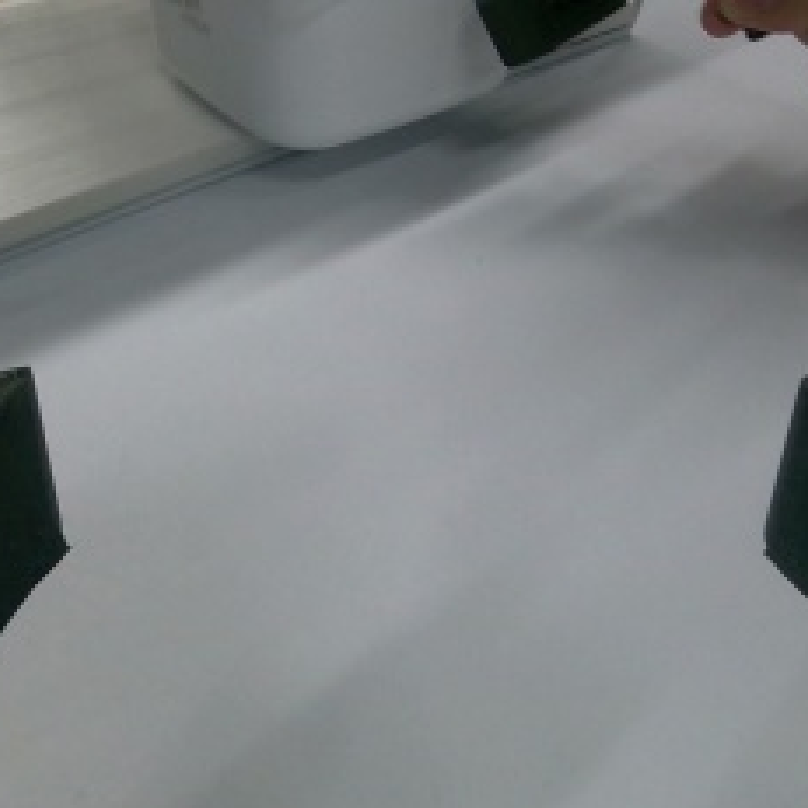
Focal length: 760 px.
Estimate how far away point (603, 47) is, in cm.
37.5
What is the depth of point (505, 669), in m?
0.160
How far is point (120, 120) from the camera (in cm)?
27.1
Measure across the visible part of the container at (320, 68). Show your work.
Actual size ≈ 12.3 cm
Edges: (169, 75), (501, 75)
Size in the image = 501 - 169 = 332 px
